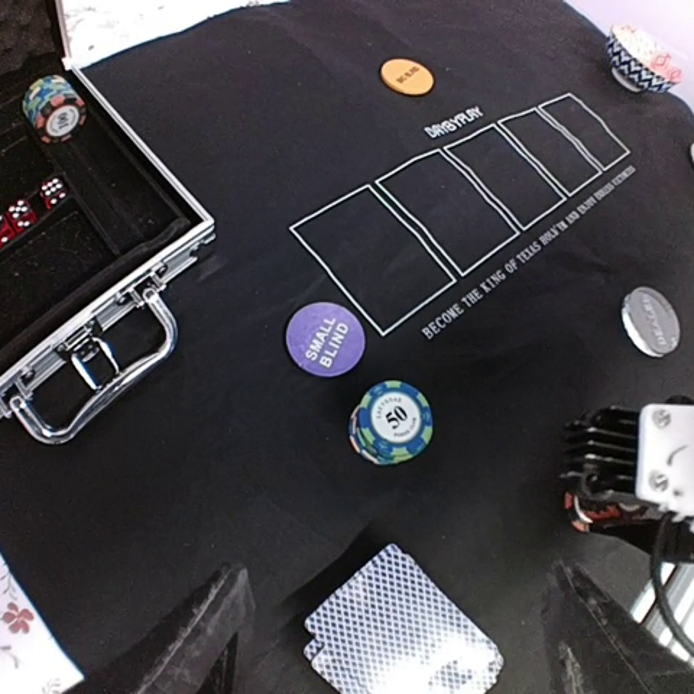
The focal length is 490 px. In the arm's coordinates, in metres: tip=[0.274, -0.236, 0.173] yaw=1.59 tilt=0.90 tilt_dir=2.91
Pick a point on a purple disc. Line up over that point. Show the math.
Purple disc: pixel (324, 336)
Where the gripper would land: (305, 562)
Gap right in the image ≈ 0.004 m
Gap up in the image ≈ 0.129 m
Image right, in the arm's axes = (cos(yaw), sin(yaw)) = (cos(1.59), sin(1.59)) = (-0.019, 1.000)
Image up, in the arm's axes = (-sin(yaw), cos(yaw)) = (-1.000, -0.019)
Move = gap right * image right + gap up * image up = 0.004 * (-0.019, 1.000) + 0.129 * (-1.000, -0.019) = (-0.129, 0.002) m
New position = tip + move = (0.274, -0.236) + (-0.129, 0.002) = (0.145, -0.234) m
Length of the move = sqrt((-0.129)^2 + 0.002^2) = 0.129 m
Lined up to begin with (within 0.02 m)? 0.129 >= 0.02, so no
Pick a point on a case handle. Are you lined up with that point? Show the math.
Case handle: pixel (109, 391)
Where the gripper would land: (305, 562)
Gap right in the image ≈ -0.114 m
Gap up in the image ≈ 0.080 m
Image right, in the arm's axes = (cos(yaw), sin(yaw)) = (cos(1.59), sin(1.59)) = (-0.019, 1.000)
Image up, in the arm's axes = (-sin(yaw), cos(yaw)) = (-1.000, -0.019)
Move = gap right * image right + gap up * image up = -0.114 * (-0.019, 1.000) + 0.080 * (-1.000, -0.019) = (-0.078, -0.116) m
New position = tip + move = (0.274, -0.236) + (-0.078, -0.116) = (0.196, -0.352) m
Length of the move = sqrt((-0.078)^2 + (-0.116)^2) = 0.140 m
Lined up (within 0.02 m)? 0.140 >= 0.02, so no
